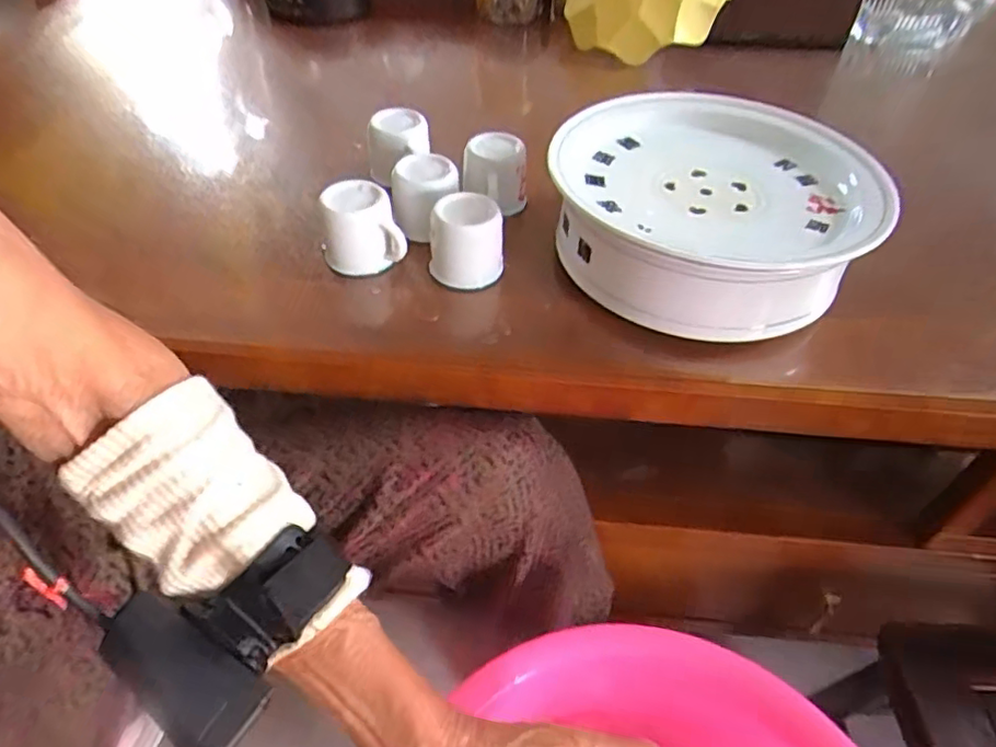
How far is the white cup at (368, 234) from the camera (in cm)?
46.9
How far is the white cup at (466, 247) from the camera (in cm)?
46.2
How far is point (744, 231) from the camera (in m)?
0.43
